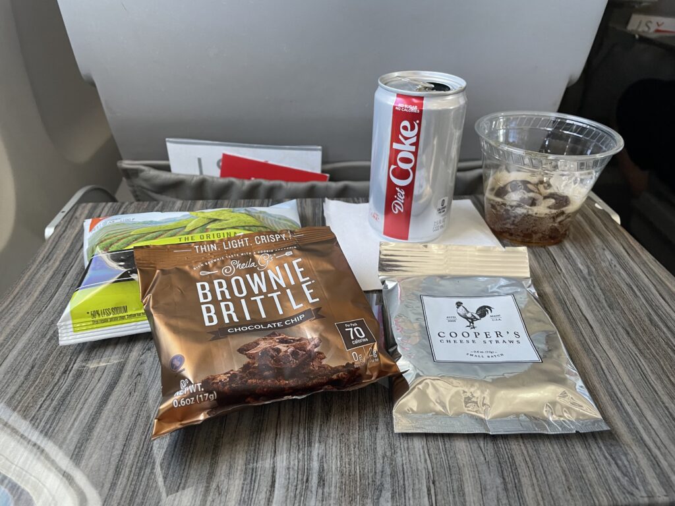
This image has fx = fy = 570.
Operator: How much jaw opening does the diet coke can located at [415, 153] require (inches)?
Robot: 2.0 inches or so.
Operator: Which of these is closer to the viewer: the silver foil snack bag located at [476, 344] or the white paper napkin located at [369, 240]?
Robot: That would be the silver foil snack bag.
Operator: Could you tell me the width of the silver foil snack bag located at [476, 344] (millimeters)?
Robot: About 96 millimeters across.
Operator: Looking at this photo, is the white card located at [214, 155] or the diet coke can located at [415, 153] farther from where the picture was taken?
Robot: The white card sits farther back.
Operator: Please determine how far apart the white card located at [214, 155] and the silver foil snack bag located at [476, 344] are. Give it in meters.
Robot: It's about 0.248 meters.
